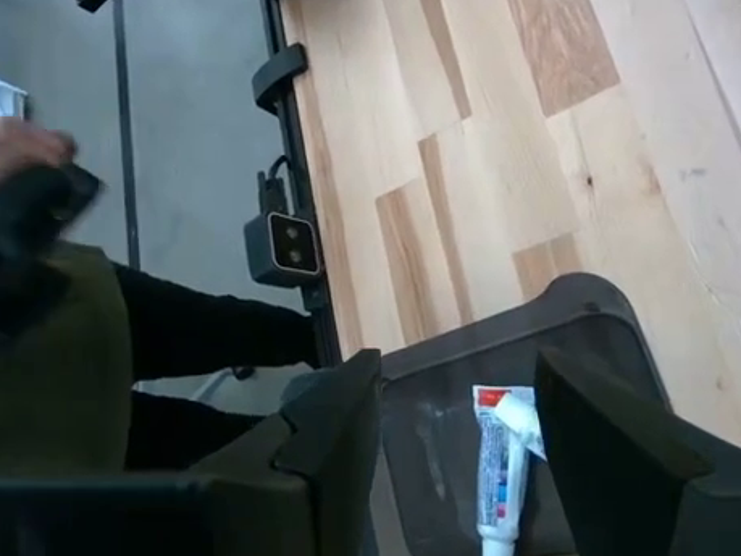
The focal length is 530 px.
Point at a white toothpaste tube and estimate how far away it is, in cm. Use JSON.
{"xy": [502, 450], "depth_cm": 29.0}
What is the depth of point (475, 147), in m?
0.35
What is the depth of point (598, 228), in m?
0.30
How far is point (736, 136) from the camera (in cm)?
26.9
